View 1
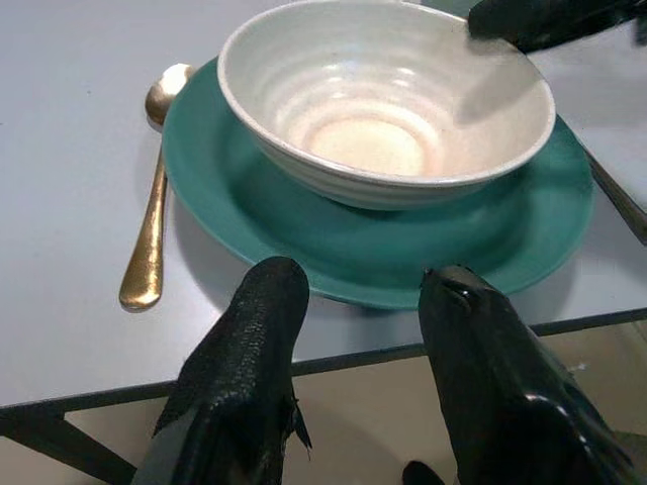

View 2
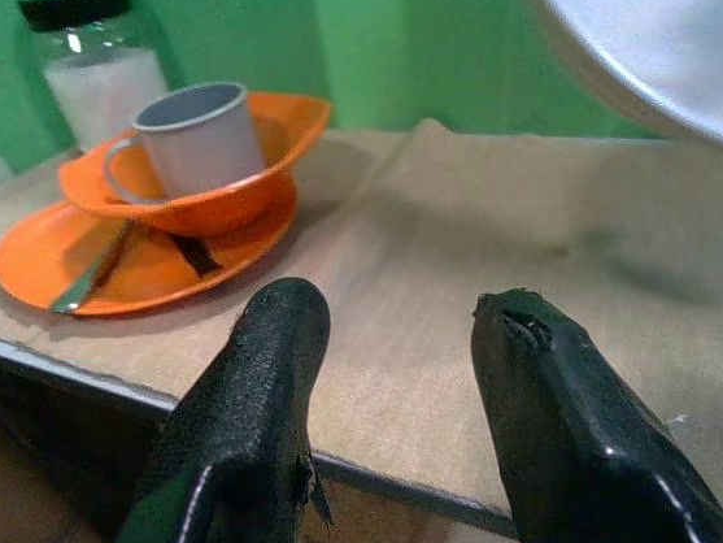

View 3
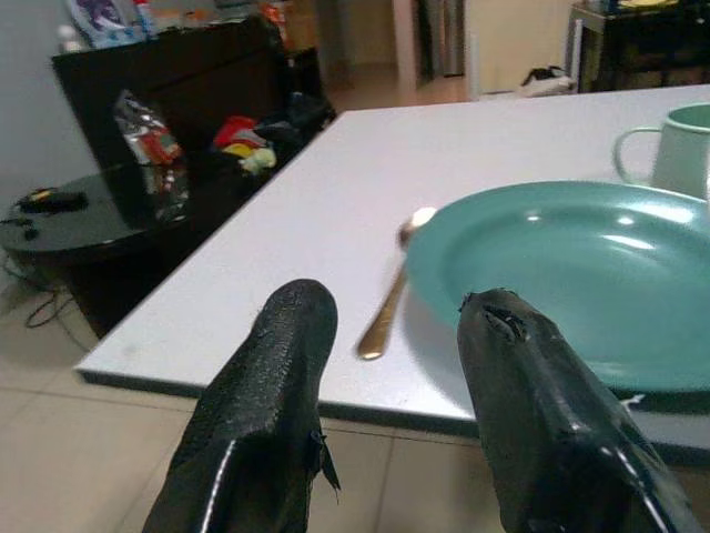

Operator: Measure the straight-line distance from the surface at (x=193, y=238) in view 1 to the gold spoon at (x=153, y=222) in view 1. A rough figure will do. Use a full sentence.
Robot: Going straight from the surface at (x=193, y=238) in view 1 to the gold spoon at (x=153, y=222) in view 1 covers 2 cm.
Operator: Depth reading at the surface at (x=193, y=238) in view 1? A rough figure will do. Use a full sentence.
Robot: The surface at (x=193, y=238) in view 1 sits 19 cm from the camera.
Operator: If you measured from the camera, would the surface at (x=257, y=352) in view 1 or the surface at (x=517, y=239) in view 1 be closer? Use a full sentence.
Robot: Between the surface at (x=257, y=352) in view 1 and the surface at (x=517, y=239) in view 1, the one that comes first in depth is the surface at (x=257, y=352) in view 1.
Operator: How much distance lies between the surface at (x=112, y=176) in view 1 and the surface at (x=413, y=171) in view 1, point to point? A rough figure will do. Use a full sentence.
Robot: The distance separating the surface at (x=112, y=176) in view 1 and the surface at (x=413, y=171) in view 1 is roughly 16 cm.
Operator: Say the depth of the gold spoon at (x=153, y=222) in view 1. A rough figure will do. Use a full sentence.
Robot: Measured from the camera, the gold spoon at (x=153, y=222) in view 1 is 19 cm away.
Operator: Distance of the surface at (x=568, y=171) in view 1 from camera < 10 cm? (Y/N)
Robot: N
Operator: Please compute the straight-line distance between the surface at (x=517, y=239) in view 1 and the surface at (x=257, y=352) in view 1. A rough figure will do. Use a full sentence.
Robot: The straight-line distance between the surface at (x=517, y=239) in view 1 and the surface at (x=257, y=352) in view 1 is 16 cm.
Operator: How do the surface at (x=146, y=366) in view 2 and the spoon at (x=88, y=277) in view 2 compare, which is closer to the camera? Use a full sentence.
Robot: The nearer to the camera, of the surface at (x=146, y=366) in view 2 and the spoon at (x=88, y=277) in view 2, is the surface at (x=146, y=366) in view 2.
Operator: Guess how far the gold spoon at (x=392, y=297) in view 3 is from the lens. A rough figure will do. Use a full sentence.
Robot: The estimated depth of the gold spoon at (x=392, y=297) in view 3 from the camera is 31 cm.
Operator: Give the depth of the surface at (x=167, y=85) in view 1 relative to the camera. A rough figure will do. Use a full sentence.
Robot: The camera is separated from the surface at (x=167, y=85) in view 1 by 24 cm.
